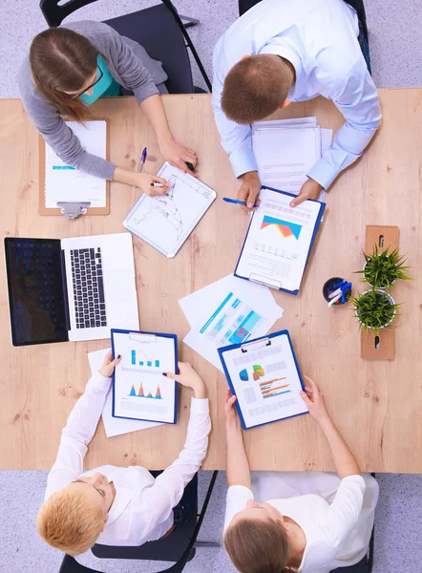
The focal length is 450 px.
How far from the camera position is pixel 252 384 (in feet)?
4.20

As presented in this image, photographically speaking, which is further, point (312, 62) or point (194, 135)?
point (194, 135)

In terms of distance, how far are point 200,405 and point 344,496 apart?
460 millimetres

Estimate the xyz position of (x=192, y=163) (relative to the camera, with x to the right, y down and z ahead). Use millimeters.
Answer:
(-54, -358, 1318)

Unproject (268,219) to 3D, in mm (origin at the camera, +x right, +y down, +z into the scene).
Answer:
(165, -192, 1289)

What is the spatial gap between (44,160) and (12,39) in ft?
3.68

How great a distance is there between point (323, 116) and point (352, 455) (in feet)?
3.12

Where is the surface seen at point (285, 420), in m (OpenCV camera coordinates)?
(0.21, 0.38, 1.28)

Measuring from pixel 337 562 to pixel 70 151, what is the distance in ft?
4.66

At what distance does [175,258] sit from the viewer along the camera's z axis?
133 centimetres

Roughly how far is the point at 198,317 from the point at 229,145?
0.50 m

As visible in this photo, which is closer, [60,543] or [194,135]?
[60,543]

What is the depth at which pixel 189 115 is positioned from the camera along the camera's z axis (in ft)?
4.39

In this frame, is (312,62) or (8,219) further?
(8,219)

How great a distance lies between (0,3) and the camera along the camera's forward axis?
2.08m

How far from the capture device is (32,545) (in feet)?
6.53

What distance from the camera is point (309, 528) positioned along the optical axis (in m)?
1.21

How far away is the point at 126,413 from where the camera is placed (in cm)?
131

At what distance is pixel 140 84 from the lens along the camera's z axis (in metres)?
1.32

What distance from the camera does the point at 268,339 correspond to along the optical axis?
4.18 ft

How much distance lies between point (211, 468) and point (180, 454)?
0.11 meters
